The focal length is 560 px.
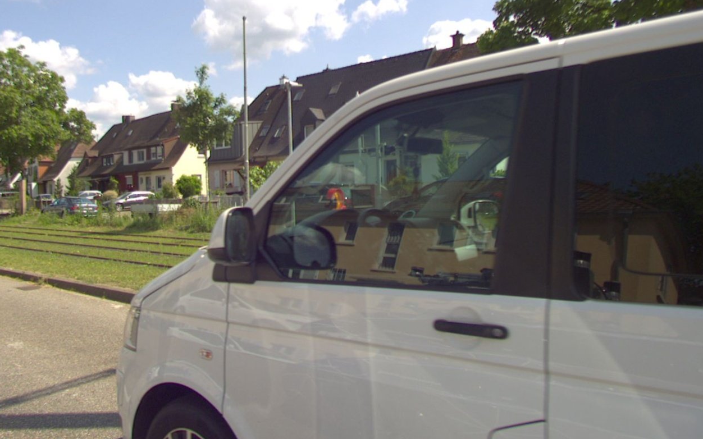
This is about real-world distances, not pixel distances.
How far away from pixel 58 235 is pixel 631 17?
24.8m

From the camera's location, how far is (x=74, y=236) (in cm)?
2175

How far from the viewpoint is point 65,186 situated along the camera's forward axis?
2617 inches

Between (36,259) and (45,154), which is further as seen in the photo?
(45,154)

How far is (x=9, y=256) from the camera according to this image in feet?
45.2

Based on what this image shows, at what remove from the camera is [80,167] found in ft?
204

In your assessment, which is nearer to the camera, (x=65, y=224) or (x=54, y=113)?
(x=65, y=224)

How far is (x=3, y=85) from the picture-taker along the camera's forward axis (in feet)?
112

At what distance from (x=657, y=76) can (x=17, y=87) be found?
39.0m

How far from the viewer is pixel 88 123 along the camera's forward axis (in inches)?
1425

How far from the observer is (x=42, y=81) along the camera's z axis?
35.0 m

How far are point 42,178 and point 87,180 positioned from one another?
18177 mm

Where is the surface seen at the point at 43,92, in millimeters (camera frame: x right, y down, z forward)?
(-21219, -8483, 35790)

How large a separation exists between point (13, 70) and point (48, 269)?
2859 centimetres

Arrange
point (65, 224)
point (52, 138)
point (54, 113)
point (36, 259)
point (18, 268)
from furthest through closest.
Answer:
point (54, 113) > point (52, 138) > point (65, 224) > point (36, 259) > point (18, 268)

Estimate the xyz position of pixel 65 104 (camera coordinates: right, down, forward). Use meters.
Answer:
(-18.65, -7.27, 34.03)

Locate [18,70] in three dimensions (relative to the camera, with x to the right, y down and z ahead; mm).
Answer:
(-21797, -9451, 33687)

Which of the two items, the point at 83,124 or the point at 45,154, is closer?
the point at 45,154

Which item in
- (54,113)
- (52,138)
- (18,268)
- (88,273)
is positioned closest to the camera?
(88,273)

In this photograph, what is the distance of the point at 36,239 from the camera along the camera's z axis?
814 inches

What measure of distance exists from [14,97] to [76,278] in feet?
94.3

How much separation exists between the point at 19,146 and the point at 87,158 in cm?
2636

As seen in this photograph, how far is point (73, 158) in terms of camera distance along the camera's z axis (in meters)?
67.0
